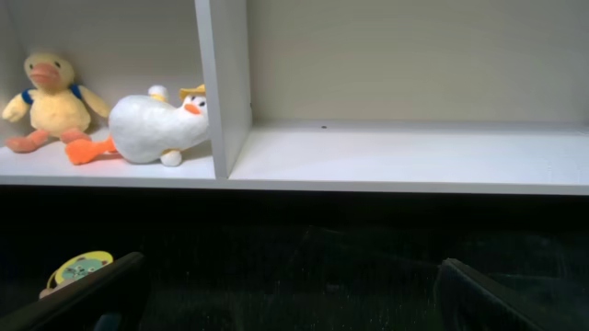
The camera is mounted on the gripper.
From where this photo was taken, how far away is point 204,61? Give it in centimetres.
Around 26 centimetres
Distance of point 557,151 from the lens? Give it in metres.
Around 0.38 metres
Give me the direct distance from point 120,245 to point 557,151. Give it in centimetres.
Around 55 centimetres
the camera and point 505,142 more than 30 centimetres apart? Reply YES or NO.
YES
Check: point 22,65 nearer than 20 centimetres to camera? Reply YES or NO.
NO
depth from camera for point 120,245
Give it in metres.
Around 0.36 metres
